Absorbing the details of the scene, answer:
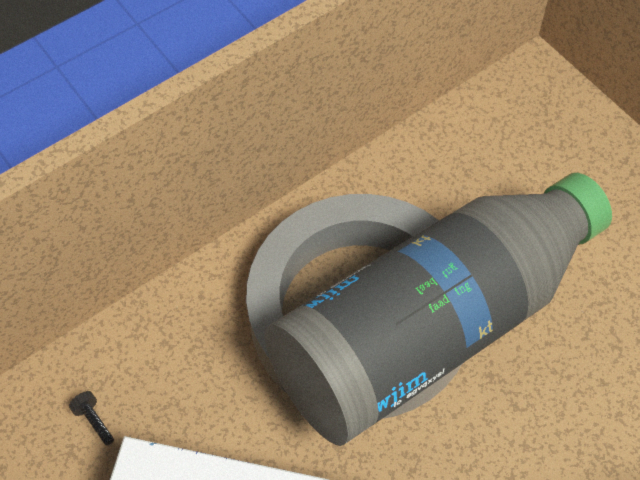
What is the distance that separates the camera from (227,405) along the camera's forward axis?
0.474 m

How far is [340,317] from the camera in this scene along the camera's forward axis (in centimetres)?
39.9

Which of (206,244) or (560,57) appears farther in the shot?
(560,57)

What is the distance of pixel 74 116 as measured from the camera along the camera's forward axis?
1.836 feet

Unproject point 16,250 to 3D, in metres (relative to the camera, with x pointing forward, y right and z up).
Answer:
(0.420, -0.123, -0.004)

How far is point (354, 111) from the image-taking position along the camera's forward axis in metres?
0.512

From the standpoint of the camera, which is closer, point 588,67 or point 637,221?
point 637,221

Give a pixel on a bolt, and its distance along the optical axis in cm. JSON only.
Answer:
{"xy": [86, 408], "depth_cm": 46.5}

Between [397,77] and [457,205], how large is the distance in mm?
71

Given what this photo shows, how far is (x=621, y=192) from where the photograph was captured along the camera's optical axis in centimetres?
52.8

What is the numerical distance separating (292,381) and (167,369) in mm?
84

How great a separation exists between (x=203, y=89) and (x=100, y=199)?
63mm

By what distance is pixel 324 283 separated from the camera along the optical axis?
0.504 metres

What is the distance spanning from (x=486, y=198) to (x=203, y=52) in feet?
0.695

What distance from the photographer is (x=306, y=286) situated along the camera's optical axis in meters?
0.503

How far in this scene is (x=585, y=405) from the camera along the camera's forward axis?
0.472m

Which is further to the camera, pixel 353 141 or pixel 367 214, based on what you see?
pixel 353 141

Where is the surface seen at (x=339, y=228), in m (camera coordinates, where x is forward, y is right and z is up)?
(0.498, 0.009, 0.005)
